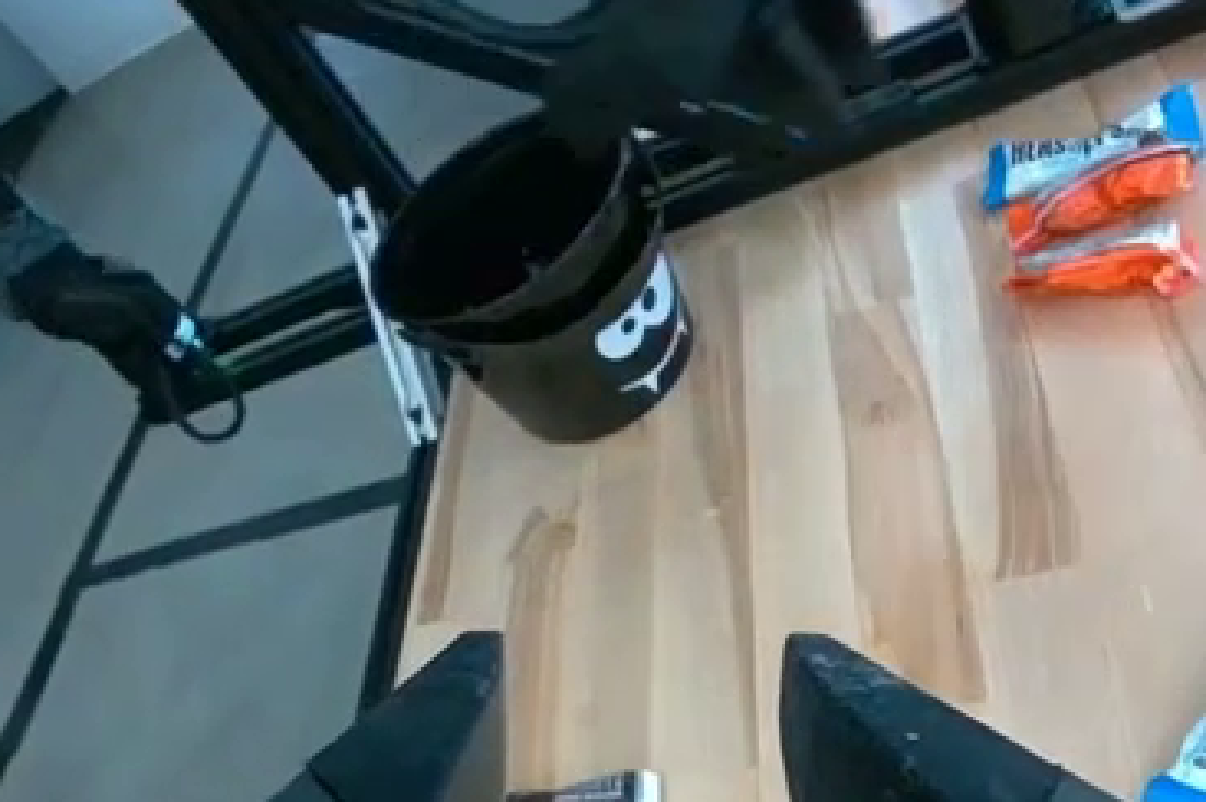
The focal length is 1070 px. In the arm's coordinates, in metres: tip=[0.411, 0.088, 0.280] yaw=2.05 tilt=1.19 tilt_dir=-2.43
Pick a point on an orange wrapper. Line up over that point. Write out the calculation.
Orange wrapper: pixel (1135, 258)
Spot straight below the gripper: below the image
Error right in the image ~ 0.117 m
Error up in the image ~ 0.310 m
Image right, in the arm's axes = (cos(yaw), sin(yaw)) = (cos(2.05), sin(2.05)) = (-0.461, 0.887)
Image up, in the arm's axes = (-sin(yaw), cos(yaw)) = (-0.887, -0.461)
Move = error right * image right + error up * image up = 0.117 * (-0.461, 0.887) + 0.310 * (-0.887, -0.461) = (-0.329, -0.039) m
New position = tip + move = (0.411, 0.088) + (-0.329, -0.039) = (0.082, 0.049) m
Length of the move = sqrt((-0.329)**2 + (-0.039)**2) = 0.331 m
Lined up before moving (within 0.02 m)? 0.331 >= 0.02, so no
